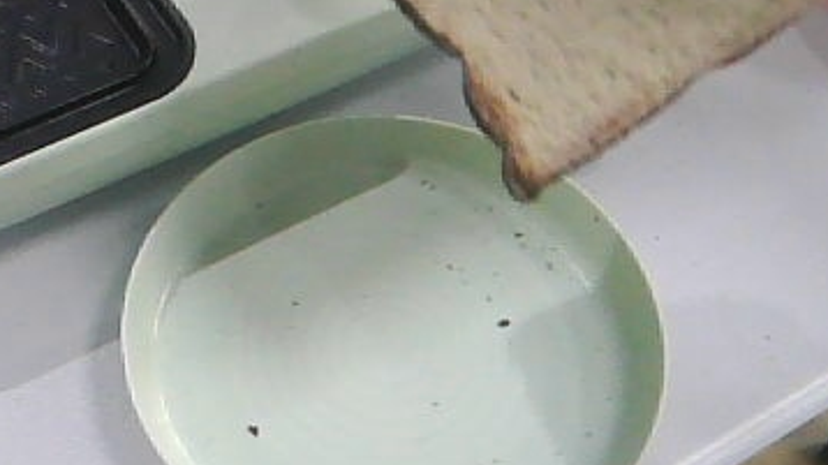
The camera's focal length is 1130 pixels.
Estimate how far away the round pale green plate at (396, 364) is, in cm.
38.4
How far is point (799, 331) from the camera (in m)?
0.41
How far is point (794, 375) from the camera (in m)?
0.40
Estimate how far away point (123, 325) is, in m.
0.38
